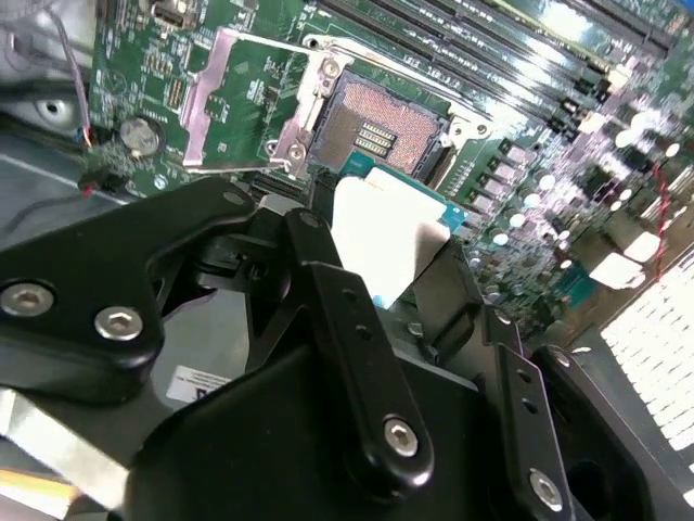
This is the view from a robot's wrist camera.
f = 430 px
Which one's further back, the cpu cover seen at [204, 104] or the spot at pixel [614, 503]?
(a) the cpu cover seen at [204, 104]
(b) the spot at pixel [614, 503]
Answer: a
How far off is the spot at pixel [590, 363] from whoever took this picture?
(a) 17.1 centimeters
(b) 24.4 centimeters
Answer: b
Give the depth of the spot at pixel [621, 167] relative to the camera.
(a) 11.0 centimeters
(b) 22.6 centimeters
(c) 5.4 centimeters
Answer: b
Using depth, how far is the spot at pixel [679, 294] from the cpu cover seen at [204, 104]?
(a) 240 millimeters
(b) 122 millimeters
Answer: a
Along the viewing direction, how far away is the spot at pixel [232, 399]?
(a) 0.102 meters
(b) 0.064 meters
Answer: b
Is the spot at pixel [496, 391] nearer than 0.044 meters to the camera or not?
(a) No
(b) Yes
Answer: a
